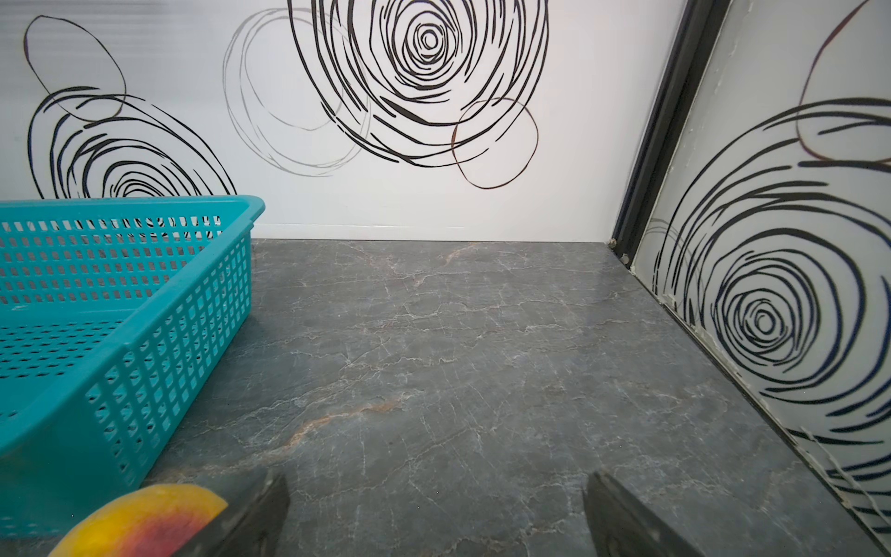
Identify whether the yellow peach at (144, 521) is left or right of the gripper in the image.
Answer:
left
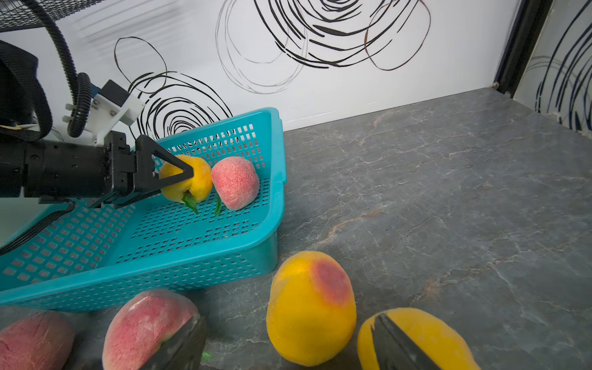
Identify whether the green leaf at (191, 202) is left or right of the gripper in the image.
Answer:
left
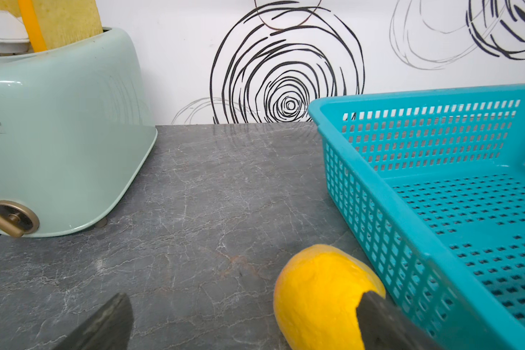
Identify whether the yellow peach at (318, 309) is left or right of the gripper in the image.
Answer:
right
